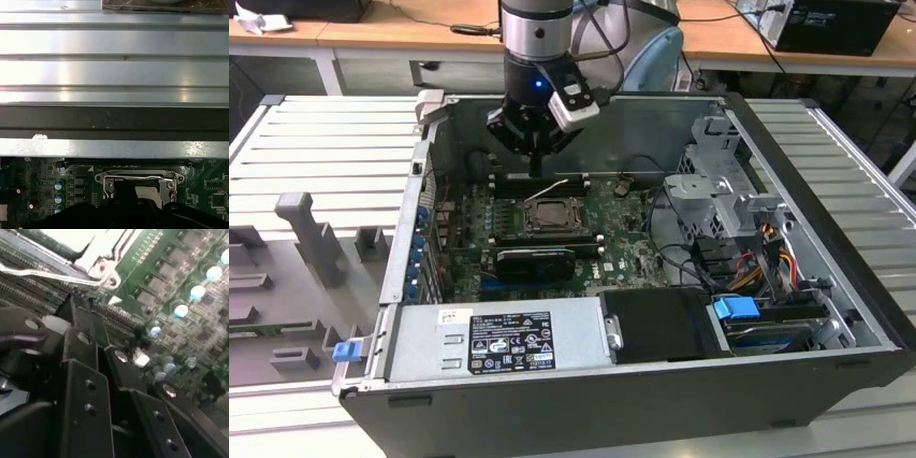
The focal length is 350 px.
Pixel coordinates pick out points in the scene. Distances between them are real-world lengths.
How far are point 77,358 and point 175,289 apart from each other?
128 millimetres

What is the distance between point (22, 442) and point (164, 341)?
177 mm

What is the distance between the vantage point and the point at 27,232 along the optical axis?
0.603 ft

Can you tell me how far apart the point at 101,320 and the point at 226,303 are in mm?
111

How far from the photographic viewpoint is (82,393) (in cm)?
8.7

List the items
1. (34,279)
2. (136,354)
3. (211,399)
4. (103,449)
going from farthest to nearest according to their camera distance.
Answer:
(211,399)
(136,354)
(34,279)
(103,449)

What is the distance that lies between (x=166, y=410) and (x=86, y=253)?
116 millimetres

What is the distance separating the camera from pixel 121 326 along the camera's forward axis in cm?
22.6

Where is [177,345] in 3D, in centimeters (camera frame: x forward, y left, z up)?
(24.3, -4.1, -0.1)

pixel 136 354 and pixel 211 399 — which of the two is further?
pixel 211 399

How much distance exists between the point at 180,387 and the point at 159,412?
16.8 centimetres

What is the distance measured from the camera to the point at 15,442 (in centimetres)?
7.0

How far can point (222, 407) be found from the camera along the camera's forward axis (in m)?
0.244

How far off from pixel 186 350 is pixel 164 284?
0.189ft

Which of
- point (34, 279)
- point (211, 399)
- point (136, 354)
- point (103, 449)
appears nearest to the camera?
point (103, 449)

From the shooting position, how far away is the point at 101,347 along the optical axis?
129 mm

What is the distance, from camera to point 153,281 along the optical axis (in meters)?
0.208

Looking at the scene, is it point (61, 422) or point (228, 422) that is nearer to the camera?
point (61, 422)

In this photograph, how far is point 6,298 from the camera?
0.672 ft

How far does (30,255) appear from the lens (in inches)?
7.63

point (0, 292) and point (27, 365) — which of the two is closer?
point (27, 365)

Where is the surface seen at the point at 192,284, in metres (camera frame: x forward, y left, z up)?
(0.216, -0.045, 0.036)

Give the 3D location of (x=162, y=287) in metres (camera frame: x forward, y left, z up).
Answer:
(0.210, -0.028, 0.033)
